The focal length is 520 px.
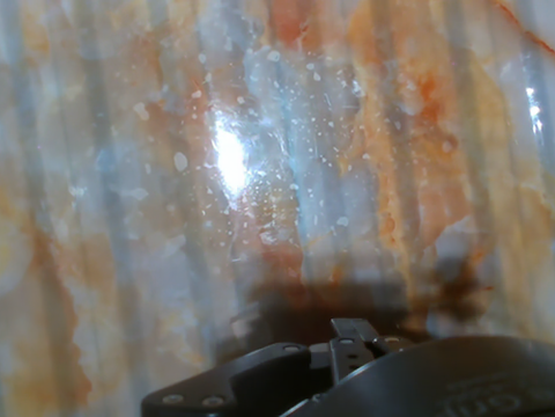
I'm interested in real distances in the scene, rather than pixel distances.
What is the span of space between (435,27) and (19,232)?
0.946 ft

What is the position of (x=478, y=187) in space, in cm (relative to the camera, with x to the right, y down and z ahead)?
(12.5, -1.3, 33.2)

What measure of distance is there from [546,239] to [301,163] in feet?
0.53

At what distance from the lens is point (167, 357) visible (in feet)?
1.06

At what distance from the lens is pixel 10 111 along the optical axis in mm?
320

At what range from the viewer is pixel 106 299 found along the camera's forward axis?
0.32m

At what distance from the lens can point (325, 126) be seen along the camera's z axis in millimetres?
329

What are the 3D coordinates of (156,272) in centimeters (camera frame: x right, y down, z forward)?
(-7.5, 4.0, 32.3)

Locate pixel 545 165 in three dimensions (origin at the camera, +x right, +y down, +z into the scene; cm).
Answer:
(16.8, -2.7, 33.4)

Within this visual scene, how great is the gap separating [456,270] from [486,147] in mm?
79

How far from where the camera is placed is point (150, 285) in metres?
0.32

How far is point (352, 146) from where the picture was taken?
0.33m

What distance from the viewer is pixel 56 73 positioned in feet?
1.05

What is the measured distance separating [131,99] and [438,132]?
19.3cm

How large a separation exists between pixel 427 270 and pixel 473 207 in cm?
4.9

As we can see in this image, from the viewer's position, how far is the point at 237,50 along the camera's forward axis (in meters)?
0.33

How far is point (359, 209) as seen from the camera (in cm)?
33.0
